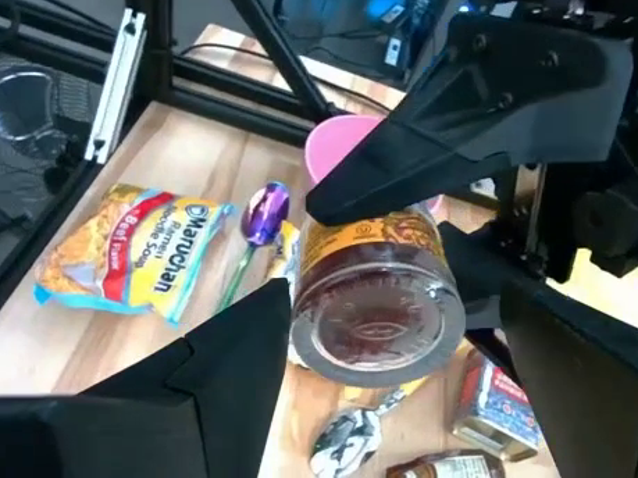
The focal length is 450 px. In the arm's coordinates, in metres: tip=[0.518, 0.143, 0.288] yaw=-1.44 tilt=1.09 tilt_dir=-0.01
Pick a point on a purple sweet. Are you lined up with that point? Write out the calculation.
Purple sweet: at (263, 213)
Going straight down, the gripper lands at: (407, 300)
Offset right in the picture ~ -0.047 m
Offset up in the picture ~ 0.240 m
Picture right, in the arm's axes = (cos(yaw), sin(yaw)) = (cos(-1.44), sin(-1.44)) = (0.130, -0.991)
Picture up, in the arm's axes = (-sin(yaw), cos(yaw)) = (0.991, 0.130)
Move = offset right * picture right + offset up * picture up = -0.047 * (0.130, -0.991) + 0.240 * (0.991, 0.130) = (0.232, 0.078) m
Target = tip + move = (0.518, 0.143) + (0.232, 0.078) = (0.750, 0.221) m
Distance to move = sqrt(0.232**2 + 0.078**2) = 0.245 m
Lined up (within 0.02 m)? 0.245 >= 0.02, so no
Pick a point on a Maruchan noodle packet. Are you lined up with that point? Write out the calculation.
Maruchan noodle packet: at (132, 249)
Going straight down, the gripper lands at: (407, 300)
Offset right in the picture ~ -0.140 m
Offset up in the picture ~ 0.159 m
Picture right, in the arm's axes = (cos(yaw), sin(yaw)) = (cos(-1.44), sin(-1.44)) = (0.130, -0.991)
Picture up, in the arm's axes = (-sin(yaw), cos(yaw)) = (0.991, 0.130)
Move = offset right * picture right + offset up * picture up = -0.140 * (0.130, -0.991) + 0.159 * (0.991, 0.130) = (0.139, 0.159) m
Target = tip + move = (0.518, 0.143) + (0.139, 0.159) = (0.657, 0.302) m
Distance to move = sqrt(0.139**2 + 0.159**2) = 0.211 m
Lined up (within 0.02 m)? 0.211 >= 0.02, so no
